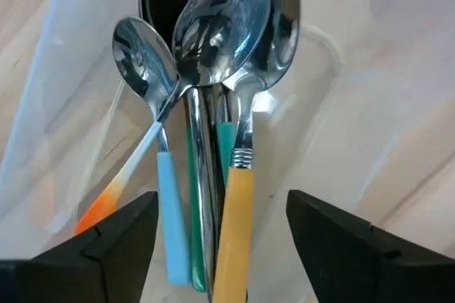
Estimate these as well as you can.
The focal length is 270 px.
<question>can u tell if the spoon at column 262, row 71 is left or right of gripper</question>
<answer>right</answer>
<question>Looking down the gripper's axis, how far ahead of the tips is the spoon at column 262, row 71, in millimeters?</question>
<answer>36 mm</answer>
